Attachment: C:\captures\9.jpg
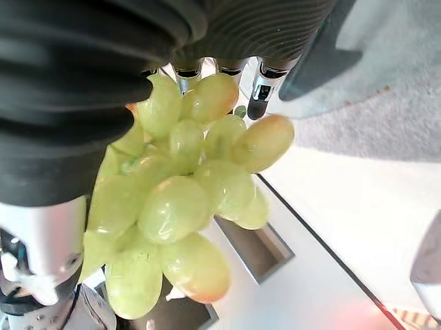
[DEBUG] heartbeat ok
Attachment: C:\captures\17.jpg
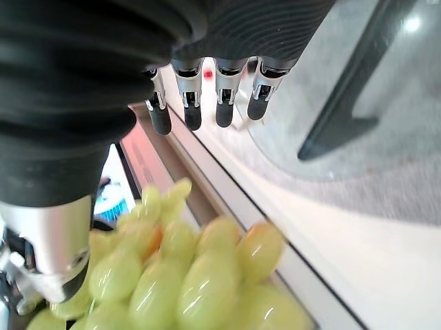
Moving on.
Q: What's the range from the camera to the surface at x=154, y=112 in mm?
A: 169
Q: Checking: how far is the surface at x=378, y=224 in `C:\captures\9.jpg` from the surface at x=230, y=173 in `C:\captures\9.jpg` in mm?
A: 1260
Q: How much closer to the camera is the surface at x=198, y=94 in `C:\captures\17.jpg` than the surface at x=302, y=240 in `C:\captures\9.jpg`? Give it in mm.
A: 1286
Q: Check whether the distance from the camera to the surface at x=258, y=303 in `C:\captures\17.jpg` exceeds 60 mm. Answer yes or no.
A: yes
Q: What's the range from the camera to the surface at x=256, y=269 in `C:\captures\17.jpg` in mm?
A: 127
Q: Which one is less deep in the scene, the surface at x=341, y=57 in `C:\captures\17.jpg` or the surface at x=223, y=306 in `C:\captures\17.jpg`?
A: surface at x=223, y=306 in `C:\captures\17.jpg`
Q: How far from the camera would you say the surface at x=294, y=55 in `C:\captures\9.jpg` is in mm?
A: 102
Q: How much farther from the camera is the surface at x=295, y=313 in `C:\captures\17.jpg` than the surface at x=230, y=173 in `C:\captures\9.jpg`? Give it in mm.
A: 25
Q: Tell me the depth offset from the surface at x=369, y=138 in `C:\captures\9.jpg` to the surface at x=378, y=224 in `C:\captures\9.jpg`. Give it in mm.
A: 153
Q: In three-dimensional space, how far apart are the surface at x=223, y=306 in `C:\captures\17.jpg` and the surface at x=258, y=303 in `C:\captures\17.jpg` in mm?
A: 20
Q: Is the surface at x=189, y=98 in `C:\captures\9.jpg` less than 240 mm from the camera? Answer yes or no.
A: yes
